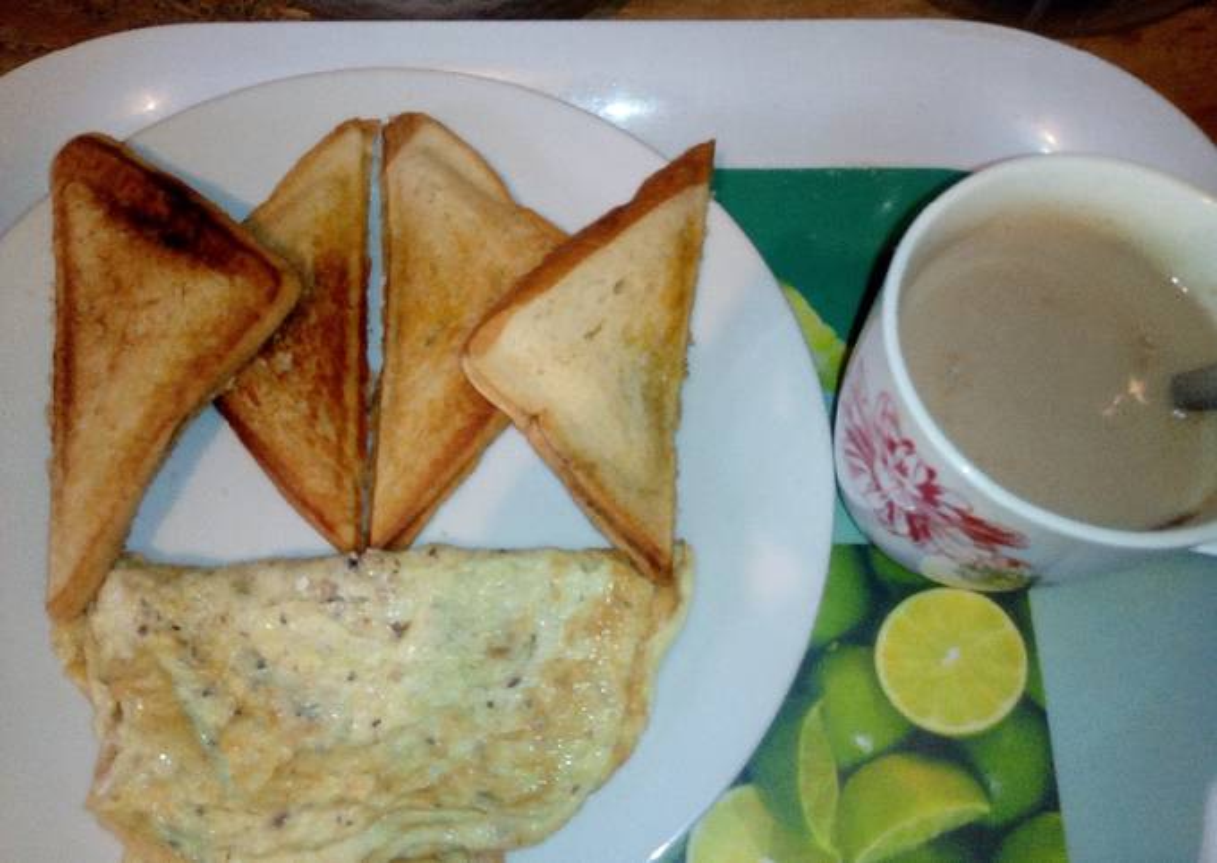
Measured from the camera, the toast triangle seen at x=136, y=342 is 436 mm away.
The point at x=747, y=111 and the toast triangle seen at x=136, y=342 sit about 211 mm from each other.
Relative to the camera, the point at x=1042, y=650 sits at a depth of 451 mm.
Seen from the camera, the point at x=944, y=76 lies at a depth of 509 mm.
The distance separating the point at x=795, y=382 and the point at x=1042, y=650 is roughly 110 mm.
